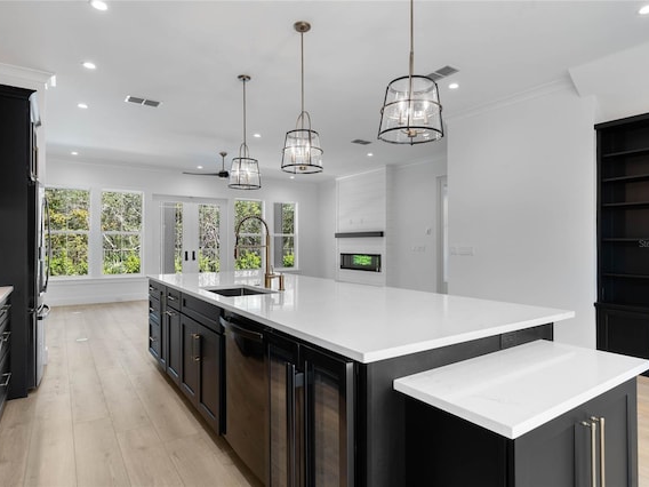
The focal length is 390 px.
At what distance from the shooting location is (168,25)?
2913mm

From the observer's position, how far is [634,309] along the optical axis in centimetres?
363

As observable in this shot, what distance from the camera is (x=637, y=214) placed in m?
3.89

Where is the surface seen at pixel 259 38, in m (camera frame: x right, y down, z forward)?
(-0.52, -1.63, 3.11)

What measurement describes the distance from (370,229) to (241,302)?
6880mm

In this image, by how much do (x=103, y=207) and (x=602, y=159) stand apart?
8.12 m

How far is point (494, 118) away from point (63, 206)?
7533mm

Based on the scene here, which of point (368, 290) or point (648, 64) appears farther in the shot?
point (648, 64)

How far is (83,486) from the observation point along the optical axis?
193 centimetres

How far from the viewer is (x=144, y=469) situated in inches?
82.1

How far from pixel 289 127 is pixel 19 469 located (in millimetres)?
4625

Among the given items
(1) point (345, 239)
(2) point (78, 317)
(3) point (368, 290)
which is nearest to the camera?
(3) point (368, 290)

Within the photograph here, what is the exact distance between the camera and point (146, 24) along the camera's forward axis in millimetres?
2887

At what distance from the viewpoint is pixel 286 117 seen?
16.7 ft

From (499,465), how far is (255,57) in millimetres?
3425

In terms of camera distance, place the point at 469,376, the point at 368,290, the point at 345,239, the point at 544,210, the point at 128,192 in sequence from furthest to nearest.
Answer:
the point at 345,239, the point at 128,192, the point at 544,210, the point at 368,290, the point at 469,376

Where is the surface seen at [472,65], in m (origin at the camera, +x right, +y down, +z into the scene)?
(1.37, -1.64, 3.67)

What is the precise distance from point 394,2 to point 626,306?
131 inches

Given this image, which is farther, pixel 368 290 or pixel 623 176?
pixel 623 176

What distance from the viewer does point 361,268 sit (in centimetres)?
910

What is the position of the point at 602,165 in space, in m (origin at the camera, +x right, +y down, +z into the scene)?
(2.74, -0.77, 3.95)

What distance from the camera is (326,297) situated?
244 cm

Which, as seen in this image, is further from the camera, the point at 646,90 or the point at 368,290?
the point at 646,90
